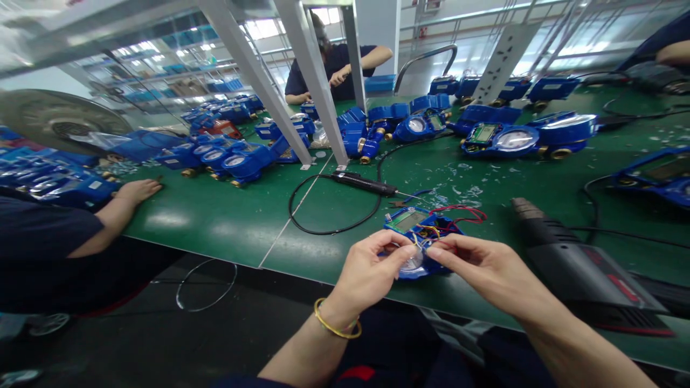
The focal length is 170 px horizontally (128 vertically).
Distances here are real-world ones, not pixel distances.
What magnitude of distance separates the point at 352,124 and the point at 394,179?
0.931ft

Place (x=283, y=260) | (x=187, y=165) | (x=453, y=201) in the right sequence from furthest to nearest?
(x=187, y=165) → (x=453, y=201) → (x=283, y=260)

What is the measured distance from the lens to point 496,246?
16.9 centimetres

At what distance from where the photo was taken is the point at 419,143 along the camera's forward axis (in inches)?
23.86

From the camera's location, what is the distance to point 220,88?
382.8 cm

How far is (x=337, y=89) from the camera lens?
1.068m

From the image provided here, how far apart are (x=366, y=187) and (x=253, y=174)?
1.197 feet

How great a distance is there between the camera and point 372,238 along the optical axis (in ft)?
0.670

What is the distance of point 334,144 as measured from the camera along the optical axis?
47.2cm

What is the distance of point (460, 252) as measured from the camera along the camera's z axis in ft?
0.691

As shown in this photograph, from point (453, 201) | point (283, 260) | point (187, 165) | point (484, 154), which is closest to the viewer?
point (283, 260)

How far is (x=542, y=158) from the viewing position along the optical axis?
1.515 ft

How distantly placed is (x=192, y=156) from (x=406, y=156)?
0.725 meters

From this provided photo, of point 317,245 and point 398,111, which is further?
point 398,111

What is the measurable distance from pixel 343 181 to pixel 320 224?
0.582 feet

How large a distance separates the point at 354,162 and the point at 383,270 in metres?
0.459

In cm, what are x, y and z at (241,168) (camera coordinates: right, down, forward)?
(-32.5, -10.3, 50.2)

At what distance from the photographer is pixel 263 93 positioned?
0.375 m

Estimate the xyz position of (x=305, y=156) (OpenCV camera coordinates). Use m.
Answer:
(-0.149, -0.167, 0.550)

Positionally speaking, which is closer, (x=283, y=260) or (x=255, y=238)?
(x=283, y=260)

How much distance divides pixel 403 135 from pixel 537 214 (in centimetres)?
44.0

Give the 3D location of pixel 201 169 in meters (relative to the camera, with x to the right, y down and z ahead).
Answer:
(-0.594, -0.137, 0.673)

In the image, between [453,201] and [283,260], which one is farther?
[453,201]
